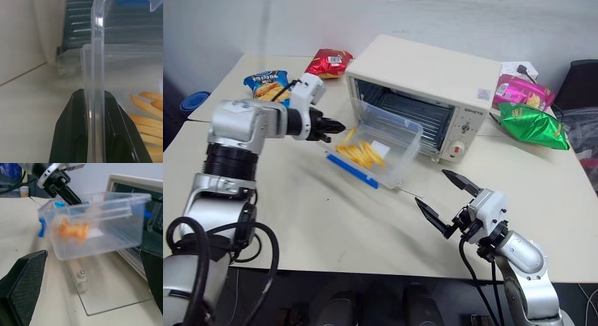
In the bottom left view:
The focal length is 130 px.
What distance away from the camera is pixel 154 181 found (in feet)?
0.773

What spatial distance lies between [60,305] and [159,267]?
0.527 ft

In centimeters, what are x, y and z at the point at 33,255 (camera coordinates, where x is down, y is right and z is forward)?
(0.7, -2.8, 8.0)

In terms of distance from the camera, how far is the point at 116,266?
0.288 meters

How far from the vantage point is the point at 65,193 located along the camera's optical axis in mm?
278

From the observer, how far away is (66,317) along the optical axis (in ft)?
0.588

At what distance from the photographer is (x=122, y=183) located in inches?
12.54

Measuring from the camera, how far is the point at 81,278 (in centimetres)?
22.2

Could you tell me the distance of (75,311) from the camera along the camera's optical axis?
18.9cm

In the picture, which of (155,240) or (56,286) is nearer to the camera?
(56,286)

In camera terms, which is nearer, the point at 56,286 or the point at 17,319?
the point at 17,319

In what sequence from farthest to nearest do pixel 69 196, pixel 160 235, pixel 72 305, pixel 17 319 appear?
pixel 160 235 → pixel 69 196 → pixel 72 305 → pixel 17 319

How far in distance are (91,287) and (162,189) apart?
213 millimetres

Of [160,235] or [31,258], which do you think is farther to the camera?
[160,235]

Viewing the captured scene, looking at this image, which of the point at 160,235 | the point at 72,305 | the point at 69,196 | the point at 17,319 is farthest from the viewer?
the point at 160,235

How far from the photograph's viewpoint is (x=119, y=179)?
31.8 cm

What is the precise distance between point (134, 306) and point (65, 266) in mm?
144

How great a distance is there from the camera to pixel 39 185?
0.271 metres

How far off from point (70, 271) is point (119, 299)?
10.1 cm

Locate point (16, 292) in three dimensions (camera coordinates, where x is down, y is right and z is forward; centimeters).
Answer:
(2.1, -2.8, 6.0)

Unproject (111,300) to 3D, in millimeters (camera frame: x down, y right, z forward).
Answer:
(89, 48, 211)

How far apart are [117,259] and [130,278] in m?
0.065

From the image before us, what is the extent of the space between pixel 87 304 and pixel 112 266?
114 millimetres
